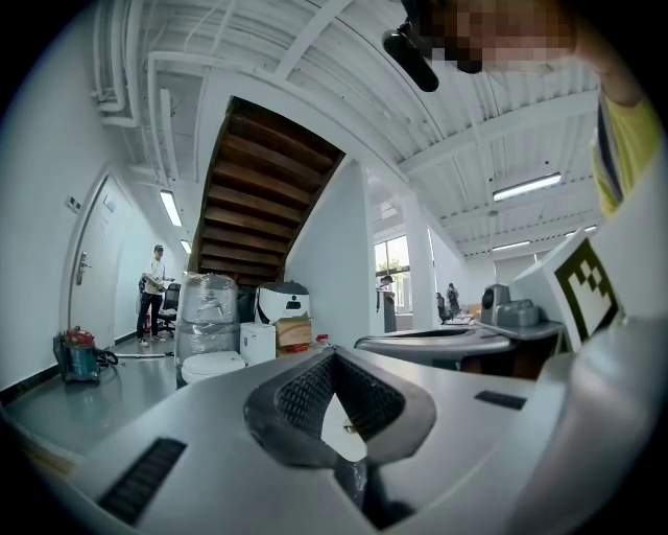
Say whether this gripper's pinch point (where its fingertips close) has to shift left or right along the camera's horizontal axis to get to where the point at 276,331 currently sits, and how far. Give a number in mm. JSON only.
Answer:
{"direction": "left", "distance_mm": 473}

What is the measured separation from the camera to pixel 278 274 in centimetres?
263.3

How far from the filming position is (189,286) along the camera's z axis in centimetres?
108.4

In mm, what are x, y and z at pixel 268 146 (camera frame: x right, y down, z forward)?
(-681, -1289, 1350)

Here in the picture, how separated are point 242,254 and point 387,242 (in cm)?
510.8

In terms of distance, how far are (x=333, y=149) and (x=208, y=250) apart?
208.9 centimetres

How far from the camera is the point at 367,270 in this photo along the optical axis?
1.30 m

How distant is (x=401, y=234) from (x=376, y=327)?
16.260 feet

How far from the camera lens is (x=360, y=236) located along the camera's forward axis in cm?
140.7

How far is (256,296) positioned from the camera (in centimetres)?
164.7

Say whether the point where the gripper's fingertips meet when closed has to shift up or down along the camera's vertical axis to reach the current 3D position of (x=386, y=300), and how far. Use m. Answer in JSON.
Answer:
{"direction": "down", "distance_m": 0.328}

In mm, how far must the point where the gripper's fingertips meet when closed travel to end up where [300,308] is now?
1575

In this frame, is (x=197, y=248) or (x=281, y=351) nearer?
(x=281, y=351)

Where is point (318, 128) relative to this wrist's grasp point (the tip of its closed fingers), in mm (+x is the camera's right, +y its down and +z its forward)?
(-141, -1340, 1043)

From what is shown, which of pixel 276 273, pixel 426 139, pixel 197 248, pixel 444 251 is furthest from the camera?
pixel 444 251

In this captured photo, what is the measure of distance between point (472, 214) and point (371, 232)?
9.188 feet

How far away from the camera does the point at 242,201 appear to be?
159.4 centimetres

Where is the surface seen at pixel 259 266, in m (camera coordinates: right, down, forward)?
(-1.228, -0.030, 2.473)

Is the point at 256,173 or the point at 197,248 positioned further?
the point at 197,248

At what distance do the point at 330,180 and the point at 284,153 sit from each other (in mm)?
640

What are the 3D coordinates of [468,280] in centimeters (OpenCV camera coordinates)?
(492.1, 43.0, 472.8)

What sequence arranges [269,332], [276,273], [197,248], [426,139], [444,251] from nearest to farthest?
1. [269,332]
2. [426,139]
3. [197,248]
4. [276,273]
5. [444,251]

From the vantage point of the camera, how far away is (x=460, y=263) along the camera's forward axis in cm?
498.7

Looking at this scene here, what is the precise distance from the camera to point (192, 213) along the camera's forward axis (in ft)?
7.87

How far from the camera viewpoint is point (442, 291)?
5.37m

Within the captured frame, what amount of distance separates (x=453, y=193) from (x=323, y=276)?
260.5 cm

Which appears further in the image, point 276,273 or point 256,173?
point 276,273
